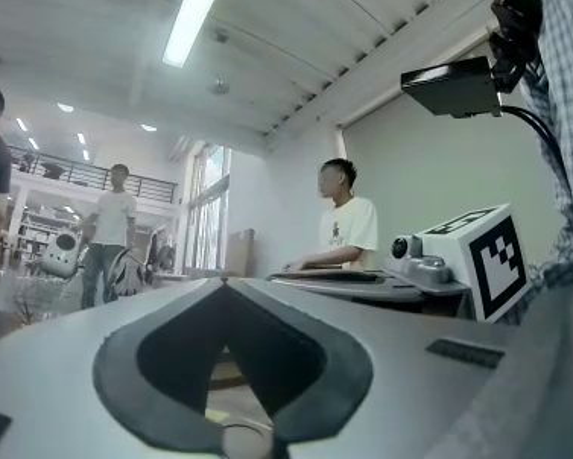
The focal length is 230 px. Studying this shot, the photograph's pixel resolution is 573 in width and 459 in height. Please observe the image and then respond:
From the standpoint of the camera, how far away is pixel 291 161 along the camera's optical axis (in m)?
2.80

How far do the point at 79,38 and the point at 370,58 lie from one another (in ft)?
8.87

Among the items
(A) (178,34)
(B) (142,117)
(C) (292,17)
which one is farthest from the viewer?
(B) (142,117)

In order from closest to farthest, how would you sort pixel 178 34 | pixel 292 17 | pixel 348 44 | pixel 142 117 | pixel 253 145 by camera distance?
pixel 178 34, pixel 292 17, pixel 348 44, pixel 142 117, pixel 253 145

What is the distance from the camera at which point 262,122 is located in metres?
2.74

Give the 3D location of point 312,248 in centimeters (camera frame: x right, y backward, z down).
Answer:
(27.6, -257.8, 20.5)

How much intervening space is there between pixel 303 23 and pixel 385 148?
1.34m

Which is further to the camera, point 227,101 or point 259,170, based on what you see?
point 259,170

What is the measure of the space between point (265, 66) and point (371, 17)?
1031 millimetres

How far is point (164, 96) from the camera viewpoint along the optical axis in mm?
1992

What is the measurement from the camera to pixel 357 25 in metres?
1.43

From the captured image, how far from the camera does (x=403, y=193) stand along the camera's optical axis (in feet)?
6.61

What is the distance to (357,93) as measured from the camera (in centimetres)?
199.6

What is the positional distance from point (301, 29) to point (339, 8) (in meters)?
0.35

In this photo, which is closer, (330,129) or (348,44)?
(348,44)

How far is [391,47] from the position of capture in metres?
1.59

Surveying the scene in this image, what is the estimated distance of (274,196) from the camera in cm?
304.5

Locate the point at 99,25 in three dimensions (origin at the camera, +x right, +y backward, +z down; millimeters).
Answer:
(-1440, -946, -1593)

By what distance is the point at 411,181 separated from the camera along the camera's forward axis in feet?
6.41

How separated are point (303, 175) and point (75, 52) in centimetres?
278.7

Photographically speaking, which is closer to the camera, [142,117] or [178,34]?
[178,34]

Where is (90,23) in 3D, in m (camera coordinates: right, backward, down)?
(-1.510, -0.898, -1.597)

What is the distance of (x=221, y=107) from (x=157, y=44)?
3.534 ft
